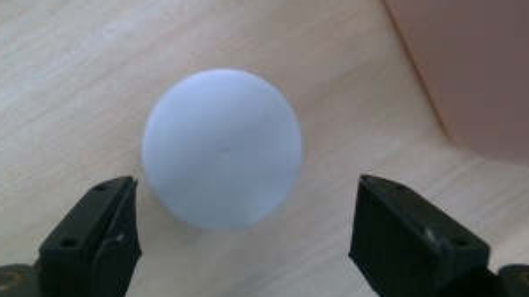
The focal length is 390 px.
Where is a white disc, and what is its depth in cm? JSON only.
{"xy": [223, 138], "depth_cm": 9.3}
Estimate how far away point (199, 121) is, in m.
0.091
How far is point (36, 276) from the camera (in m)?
0.067
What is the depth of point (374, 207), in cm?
9.2
